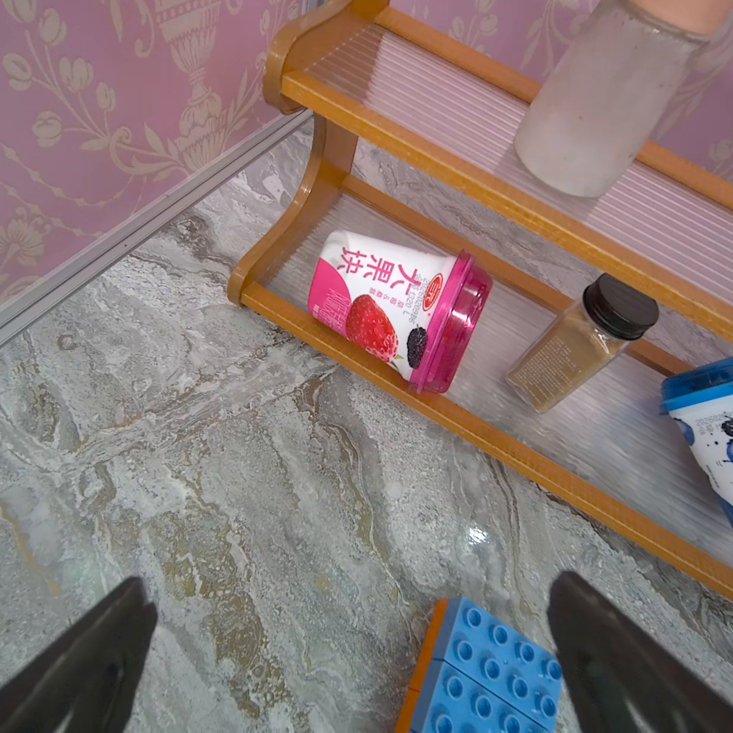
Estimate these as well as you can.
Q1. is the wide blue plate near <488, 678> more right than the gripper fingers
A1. yep

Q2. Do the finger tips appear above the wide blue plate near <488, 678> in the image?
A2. yep

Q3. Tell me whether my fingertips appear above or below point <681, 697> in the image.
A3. above

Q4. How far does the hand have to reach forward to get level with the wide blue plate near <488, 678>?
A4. about 5.6 centimeters

